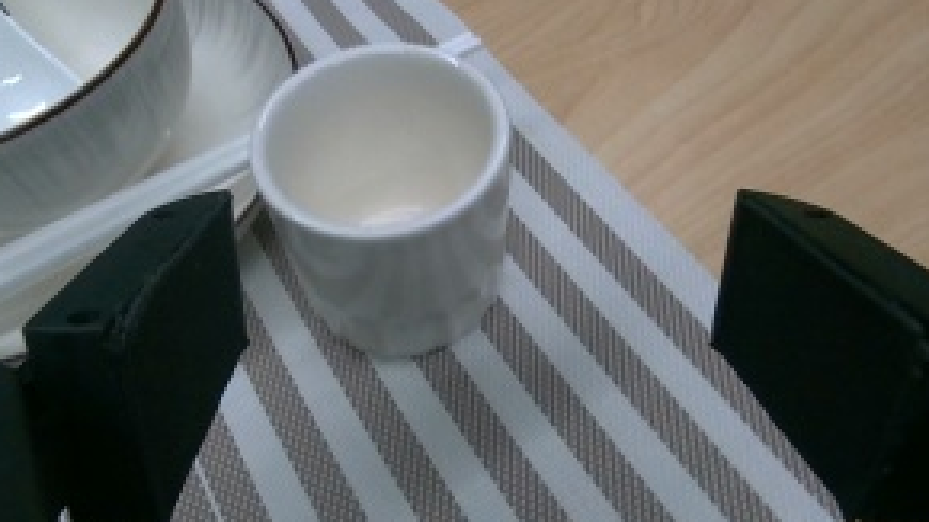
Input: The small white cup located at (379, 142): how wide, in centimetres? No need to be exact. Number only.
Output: 6
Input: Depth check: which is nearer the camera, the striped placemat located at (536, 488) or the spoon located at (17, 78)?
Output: striped placemat
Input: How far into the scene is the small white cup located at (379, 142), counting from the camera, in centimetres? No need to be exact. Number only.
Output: 20
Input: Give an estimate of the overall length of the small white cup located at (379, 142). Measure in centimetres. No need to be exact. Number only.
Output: 9
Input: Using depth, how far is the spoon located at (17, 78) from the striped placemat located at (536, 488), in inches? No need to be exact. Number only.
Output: 8
